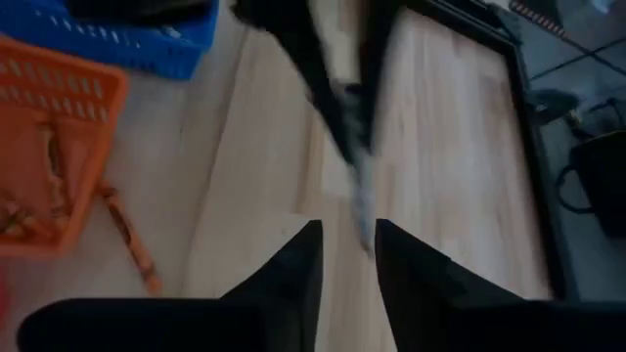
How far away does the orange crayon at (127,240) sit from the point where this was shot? 20.5 centimeters
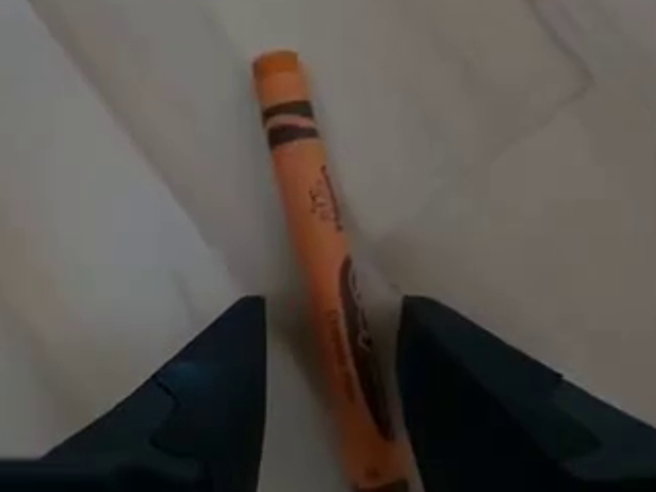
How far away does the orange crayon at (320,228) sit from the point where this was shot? 9.9 centimeters
